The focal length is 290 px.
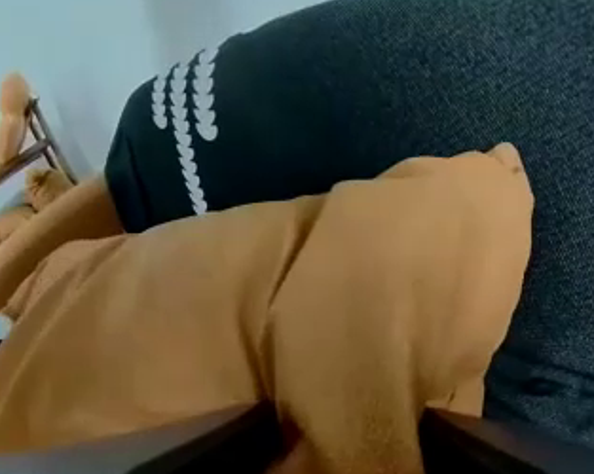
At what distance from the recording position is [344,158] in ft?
0.744

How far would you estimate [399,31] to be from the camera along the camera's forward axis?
16.8 cm

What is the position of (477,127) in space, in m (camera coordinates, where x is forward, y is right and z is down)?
(0.151, 0.107, -0.070)

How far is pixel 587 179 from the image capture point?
0.366ft

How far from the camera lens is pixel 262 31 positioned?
25.8 cm

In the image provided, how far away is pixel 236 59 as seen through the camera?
28.6 cm

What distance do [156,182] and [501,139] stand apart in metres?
0.501

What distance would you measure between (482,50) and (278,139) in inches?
7.25

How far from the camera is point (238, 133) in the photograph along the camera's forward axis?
12.13 inches

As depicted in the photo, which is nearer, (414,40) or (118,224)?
(414,40)

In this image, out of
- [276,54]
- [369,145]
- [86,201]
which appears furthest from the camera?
[86,201]

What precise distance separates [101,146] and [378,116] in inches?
36.97

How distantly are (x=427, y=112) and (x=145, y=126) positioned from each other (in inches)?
18.06

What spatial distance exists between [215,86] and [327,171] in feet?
0.600

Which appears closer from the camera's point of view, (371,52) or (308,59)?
(371,52)

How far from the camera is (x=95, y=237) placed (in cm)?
52.6

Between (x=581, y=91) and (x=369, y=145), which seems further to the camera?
(x=369, y=145)

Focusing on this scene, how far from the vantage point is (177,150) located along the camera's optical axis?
0.409 metres

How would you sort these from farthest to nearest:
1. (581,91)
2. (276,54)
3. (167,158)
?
(167,158) → (276,54) → (581,91)

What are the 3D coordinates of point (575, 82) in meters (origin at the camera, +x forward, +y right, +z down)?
(0.103, 0.144, -0.090)

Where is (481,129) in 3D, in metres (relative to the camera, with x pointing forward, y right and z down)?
(0.150, 0.109, -0.069)

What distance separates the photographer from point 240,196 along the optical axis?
340 mm

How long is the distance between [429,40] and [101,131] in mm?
935
